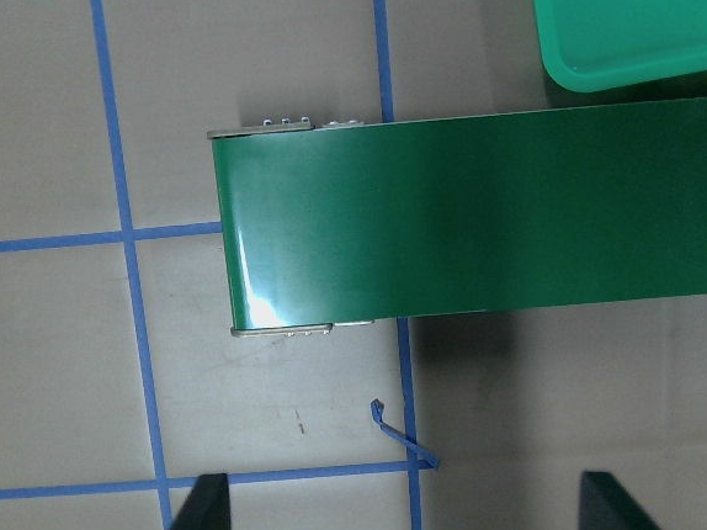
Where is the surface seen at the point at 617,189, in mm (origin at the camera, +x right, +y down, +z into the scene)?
(201, -58, 429)

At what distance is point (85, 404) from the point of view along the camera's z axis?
1.766ft

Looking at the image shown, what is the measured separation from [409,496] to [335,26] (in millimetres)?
433

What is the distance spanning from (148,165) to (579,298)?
0.38m

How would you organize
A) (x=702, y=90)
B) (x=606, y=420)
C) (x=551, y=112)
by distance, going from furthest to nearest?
(x=606, y=420) > (x=702, y=90) > (x=551, y=112)

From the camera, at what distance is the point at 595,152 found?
426 millimetres

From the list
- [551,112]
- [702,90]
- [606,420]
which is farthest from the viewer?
[606,420]

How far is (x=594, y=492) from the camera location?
0.439ft

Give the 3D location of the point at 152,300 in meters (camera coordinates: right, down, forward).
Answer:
(-0.184, 0.032, 0.524)

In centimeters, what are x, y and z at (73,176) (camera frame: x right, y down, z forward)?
(-24.8, -7.8, 51.1)

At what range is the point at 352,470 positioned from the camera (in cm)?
54.0

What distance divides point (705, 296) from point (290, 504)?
43.2cm

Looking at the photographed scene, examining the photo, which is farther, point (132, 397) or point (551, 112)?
point (132, 397)

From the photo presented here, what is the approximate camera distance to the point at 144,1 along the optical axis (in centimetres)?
49.0

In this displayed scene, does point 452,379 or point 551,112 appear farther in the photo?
point 452,379

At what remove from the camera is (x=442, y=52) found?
489mm

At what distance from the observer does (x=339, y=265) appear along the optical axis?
1.449ft

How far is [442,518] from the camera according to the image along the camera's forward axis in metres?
0.55

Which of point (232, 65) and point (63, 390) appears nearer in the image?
point (232, 65)

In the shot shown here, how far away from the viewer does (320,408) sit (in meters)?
0.53

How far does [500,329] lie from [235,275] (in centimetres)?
24.3

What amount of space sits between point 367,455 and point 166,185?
30.9 centimetres

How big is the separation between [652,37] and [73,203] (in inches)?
20.66
